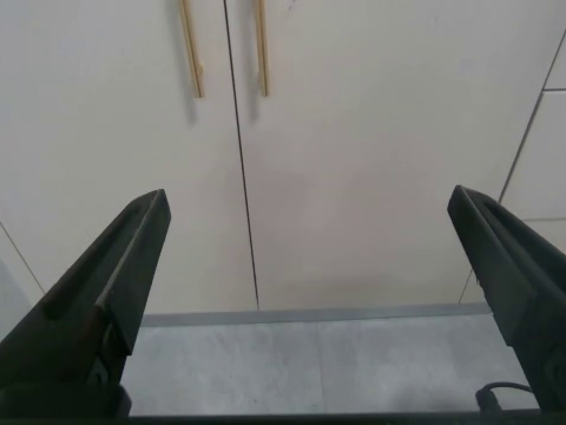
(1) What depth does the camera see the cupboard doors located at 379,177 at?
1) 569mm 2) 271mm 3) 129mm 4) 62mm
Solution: 1)
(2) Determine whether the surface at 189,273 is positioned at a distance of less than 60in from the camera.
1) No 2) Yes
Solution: 2)
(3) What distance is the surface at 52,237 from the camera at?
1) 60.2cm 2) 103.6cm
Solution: 1)
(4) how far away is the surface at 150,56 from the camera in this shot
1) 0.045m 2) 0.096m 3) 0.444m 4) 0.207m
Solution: 3)
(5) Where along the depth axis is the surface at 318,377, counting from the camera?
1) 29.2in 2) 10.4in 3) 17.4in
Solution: 1)
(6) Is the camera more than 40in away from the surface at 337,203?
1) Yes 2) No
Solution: 2)
